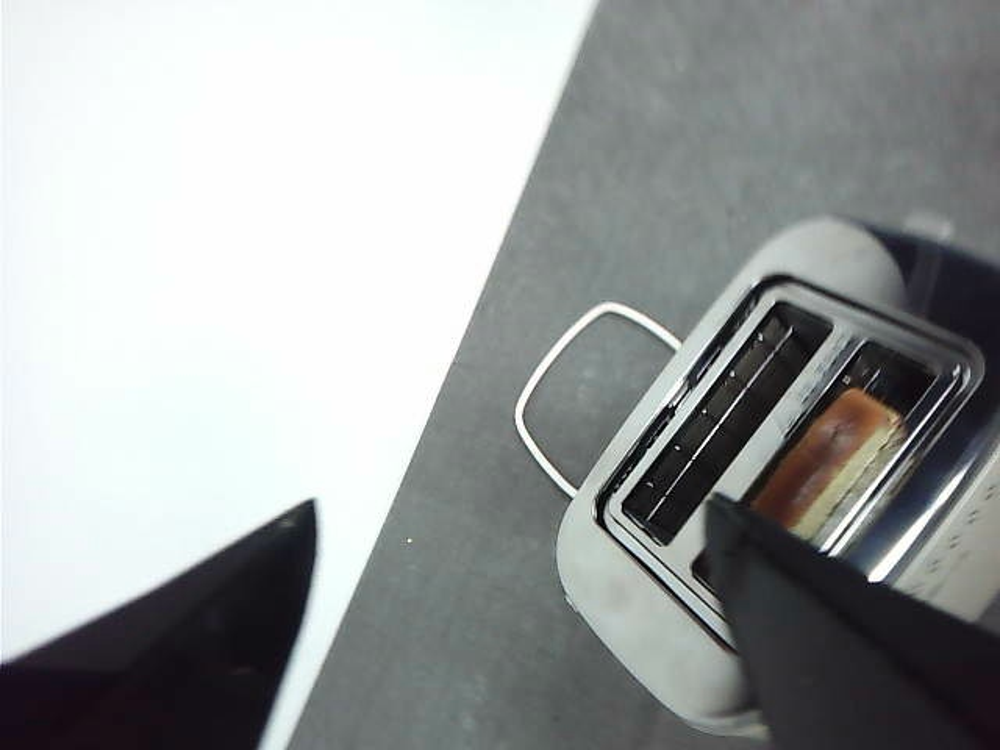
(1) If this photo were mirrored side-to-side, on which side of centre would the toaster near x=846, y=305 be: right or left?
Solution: left
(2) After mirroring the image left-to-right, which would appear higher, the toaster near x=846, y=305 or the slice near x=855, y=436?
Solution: the toaster
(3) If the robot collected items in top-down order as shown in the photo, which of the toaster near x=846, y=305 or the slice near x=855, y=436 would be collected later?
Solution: the slice
